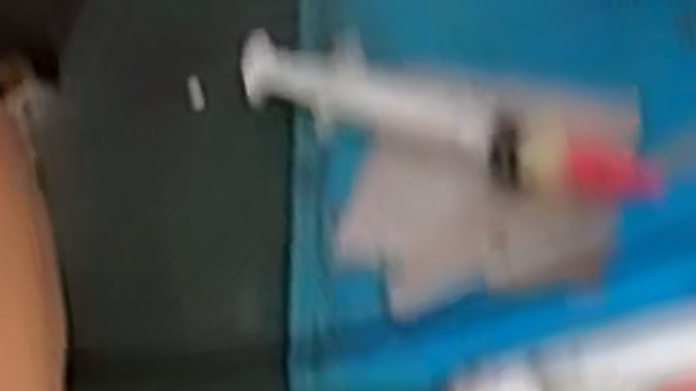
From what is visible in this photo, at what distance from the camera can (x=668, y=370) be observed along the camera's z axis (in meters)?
0.310

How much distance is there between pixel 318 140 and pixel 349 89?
0.016 meters

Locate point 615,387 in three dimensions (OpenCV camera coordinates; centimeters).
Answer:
(5.7, 4.1, 31.0)

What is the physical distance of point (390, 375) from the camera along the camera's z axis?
0.326 meters

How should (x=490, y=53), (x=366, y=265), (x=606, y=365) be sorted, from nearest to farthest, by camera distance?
(x=606, y=365)
(x=366, y=265)
(x=490, y=53)

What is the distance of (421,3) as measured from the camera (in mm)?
420

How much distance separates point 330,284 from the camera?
13.68 inches

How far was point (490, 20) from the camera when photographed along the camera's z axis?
1.339ft

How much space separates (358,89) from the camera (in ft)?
1.251

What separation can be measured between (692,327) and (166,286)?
0.411ft

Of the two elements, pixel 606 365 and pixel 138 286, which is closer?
pixel 606 365

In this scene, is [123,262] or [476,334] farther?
[123,262]

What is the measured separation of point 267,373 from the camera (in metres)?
0.327

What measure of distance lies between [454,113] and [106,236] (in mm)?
93

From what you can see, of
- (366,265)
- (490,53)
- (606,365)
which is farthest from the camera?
(490,53)

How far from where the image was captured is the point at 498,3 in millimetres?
412

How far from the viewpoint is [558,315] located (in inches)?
12.93

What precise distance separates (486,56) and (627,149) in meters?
0.055

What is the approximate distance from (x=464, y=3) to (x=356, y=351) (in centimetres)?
13.1

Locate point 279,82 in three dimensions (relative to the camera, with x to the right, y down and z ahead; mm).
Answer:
(-18, -30, 388)

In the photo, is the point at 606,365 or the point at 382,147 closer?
the point at 606,365

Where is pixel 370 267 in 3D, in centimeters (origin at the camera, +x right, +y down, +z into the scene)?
(0.6, 1.7, 35.4)

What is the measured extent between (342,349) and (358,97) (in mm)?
81
